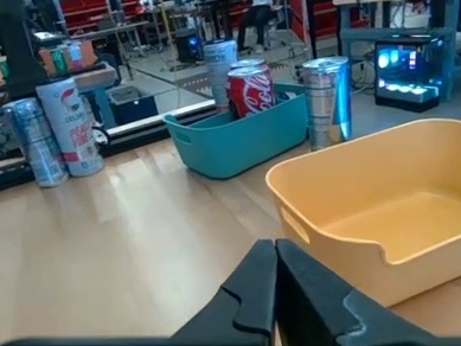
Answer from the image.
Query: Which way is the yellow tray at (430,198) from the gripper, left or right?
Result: The answer is right.
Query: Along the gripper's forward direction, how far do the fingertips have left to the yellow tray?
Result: Estimated 27.6 centimeters.
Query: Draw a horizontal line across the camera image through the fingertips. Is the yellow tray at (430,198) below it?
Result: No.
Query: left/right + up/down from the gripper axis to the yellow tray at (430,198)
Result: Go 18.6 centimeters to the right and 8.7 centimeters down.
